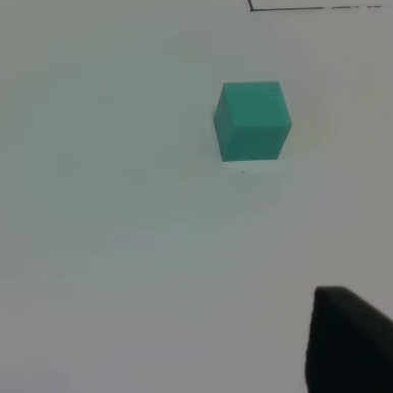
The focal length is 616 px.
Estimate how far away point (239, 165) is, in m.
0.434
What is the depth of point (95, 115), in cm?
45.5
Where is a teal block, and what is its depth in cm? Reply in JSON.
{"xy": [254, 121], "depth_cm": 40.9}
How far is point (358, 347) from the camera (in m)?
0.116
